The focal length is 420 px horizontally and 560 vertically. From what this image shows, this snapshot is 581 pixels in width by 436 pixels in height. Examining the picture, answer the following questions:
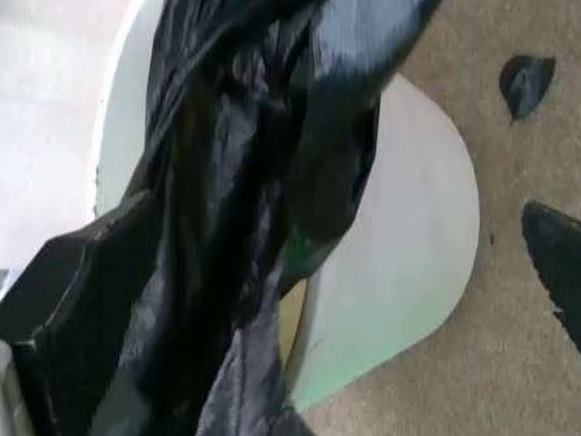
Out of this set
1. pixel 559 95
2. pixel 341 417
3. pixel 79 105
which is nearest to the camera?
pixel 559 95

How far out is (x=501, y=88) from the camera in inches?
15.07

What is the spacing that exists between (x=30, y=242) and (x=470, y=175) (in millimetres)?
772

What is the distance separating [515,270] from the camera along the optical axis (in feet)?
1.228

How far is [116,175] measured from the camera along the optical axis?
362mm

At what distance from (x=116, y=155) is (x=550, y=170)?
14.64 inches

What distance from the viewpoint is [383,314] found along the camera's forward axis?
0.298 metres

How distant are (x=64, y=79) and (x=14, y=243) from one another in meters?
0.321

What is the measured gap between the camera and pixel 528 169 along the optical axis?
0.369 metres

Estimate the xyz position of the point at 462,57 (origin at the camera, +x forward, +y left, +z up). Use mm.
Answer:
(411, -169, 119)

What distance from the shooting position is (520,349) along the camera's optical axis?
371 mm

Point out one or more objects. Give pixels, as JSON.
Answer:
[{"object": "bag", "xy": [267, 118]}]

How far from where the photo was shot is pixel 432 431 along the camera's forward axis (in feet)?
1.384

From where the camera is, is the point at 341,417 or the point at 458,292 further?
the point at 341,417

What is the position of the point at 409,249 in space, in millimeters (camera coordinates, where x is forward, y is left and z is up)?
(307, -86, -17)

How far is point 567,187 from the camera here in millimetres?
348

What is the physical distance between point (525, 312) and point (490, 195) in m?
0.082

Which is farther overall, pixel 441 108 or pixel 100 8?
pixel 100 8
